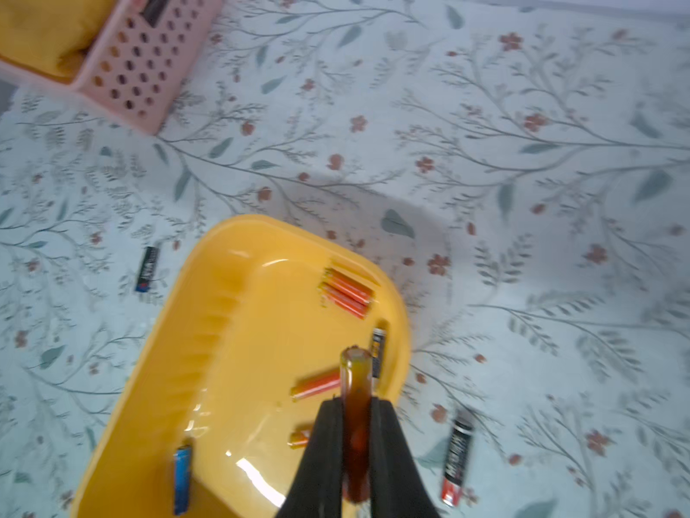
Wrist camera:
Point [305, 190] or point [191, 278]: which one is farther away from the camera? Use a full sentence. In this photo, of point [305, 190] and point [191, 278], the more distant one is point [305, 190].
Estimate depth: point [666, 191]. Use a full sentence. From the viewpoint of this photo, point [666, 191] is 19.6 cm away.
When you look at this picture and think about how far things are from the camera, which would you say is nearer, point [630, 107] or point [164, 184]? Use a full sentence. Of point [630, 107] and point [164, 184], the camera is closer to point [630, 107].
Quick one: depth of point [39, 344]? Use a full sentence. Relative to the camera, point [39, 344] sits at a depth of 32.1 cm.
